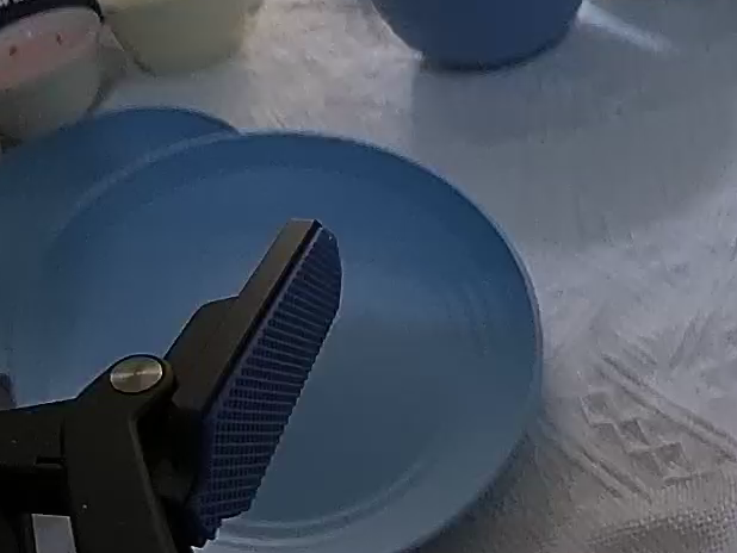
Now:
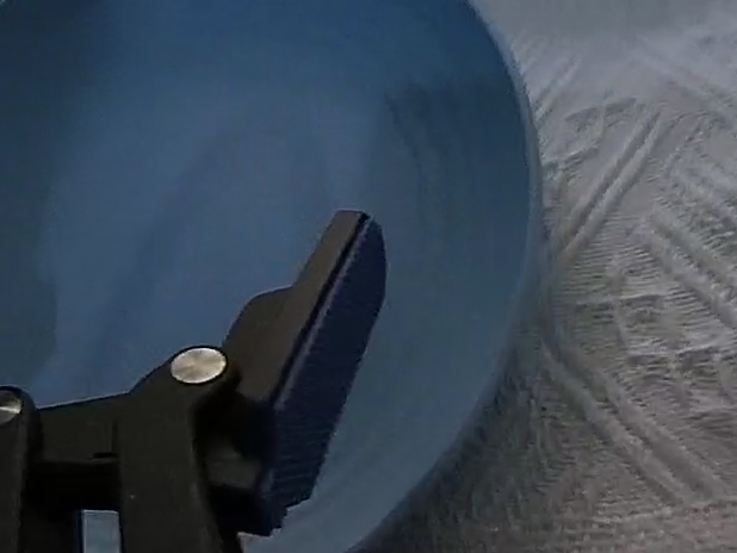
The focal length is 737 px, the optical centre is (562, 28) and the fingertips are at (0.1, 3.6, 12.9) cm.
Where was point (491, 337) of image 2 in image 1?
[515, 414]
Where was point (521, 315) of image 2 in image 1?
[532, 400]
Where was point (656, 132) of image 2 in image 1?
[599, 305]
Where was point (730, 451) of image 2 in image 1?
[649, 469]
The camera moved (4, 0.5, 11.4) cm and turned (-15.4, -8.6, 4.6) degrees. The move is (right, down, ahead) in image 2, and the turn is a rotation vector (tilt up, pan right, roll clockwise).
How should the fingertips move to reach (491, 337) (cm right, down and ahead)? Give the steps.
Match in image 1: (515, 414)
Lens distortion: significant, but it mostly cancels in the depth
Corrected for the turn = (515, 414) rotated by (15.4, 8.6, -4.6) degrees = (646, 187)
Disparity in x = 646 − 491 = 155 px
Pixels from centre = 646 − 562 = 84 px
Depth = (focal length × move right − pixels from centre × move ahead) ÷ disparity = (737 × 4 − 84 × 11.4) ÷ 155 = (2948 − 957.6) ÷ 155 = 1990.4 ÷ 155 = 12.8 cm
Right of the camera ≈ -1.3 cm
Down from the camera ≈ 5.8 cm
Offset = (right, down, depth) − fingertips = (-1.3, 5.8, 12.8) − (0.1, 3.6, 12.9) = (-1.4, 2.2, -0.1) cm
Between the fingers? no
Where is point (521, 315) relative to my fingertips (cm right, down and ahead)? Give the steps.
Match in image 1: (532, 400)
Lens distortion: too large to triangulate
Depth by eye ≈ 12.2 cm
Right of the camera ≈ -0.7 cm
Down from the camera ≈ 5.0 cm
Offset = (right, down, depth) − fingertips = (-0.7, 5.0, 12.2) − (0.1, 3.6, 12.9) = (-0.8, 1.4, -0.7) cm
Between the fingers? maybe
